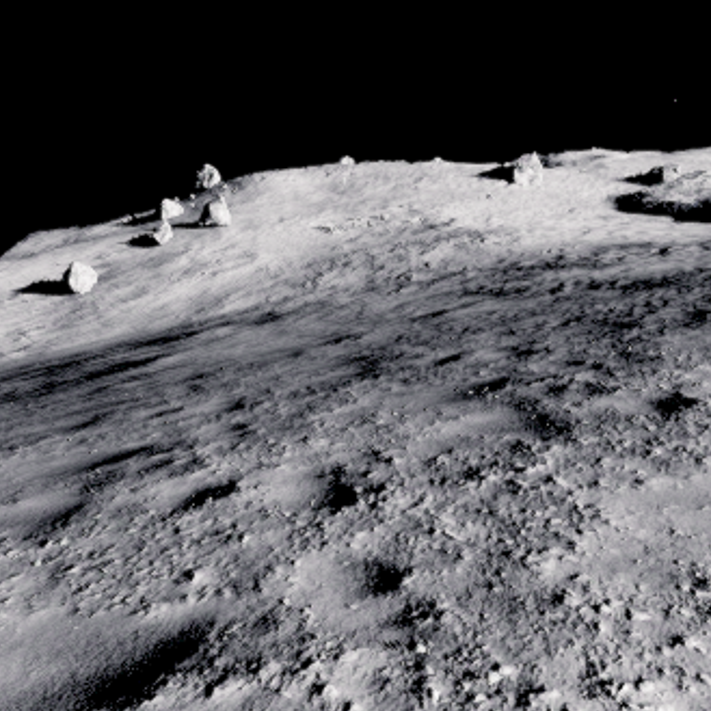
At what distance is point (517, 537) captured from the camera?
162 inches

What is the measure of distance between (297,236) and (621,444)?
5297 centimetres

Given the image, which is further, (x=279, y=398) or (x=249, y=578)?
(x=279, y=398)

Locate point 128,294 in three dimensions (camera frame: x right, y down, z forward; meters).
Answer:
(-15.02, -3.96, 44.08)

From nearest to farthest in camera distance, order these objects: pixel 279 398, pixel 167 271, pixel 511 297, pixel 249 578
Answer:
1. pixel 249 578
2. pixel 279 398
3. pixel 511 297
4. pixel 167 271

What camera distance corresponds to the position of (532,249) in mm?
40328

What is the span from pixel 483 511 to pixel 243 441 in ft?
9.70

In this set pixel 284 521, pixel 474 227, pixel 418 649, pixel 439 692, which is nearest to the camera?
pixel 439 692

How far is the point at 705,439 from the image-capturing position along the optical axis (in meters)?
5.55

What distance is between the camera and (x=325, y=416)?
24.8 feet

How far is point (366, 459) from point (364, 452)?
0.20 meters

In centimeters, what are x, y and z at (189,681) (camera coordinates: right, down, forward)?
(-72, 141, 279)

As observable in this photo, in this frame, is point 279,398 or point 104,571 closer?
point 104,571

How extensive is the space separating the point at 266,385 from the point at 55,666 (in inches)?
296

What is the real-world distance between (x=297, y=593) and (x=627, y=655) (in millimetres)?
1518

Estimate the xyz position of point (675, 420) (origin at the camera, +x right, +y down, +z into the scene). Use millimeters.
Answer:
(2501, 558, 6094)

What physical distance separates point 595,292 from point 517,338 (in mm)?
6661

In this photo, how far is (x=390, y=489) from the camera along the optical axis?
5.05m

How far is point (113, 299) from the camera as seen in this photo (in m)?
43.4

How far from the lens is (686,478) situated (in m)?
4.81

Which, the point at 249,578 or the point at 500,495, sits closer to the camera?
the point at 249,578

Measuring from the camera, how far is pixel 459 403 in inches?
294

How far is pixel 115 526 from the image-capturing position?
15.3 ft
